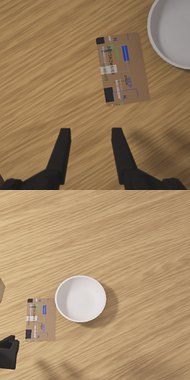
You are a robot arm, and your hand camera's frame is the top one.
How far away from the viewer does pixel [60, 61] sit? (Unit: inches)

7.8 inches

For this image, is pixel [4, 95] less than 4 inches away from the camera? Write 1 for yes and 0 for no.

0

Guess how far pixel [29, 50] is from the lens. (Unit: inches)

7.7 inches

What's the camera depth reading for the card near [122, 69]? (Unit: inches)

7.9 inches

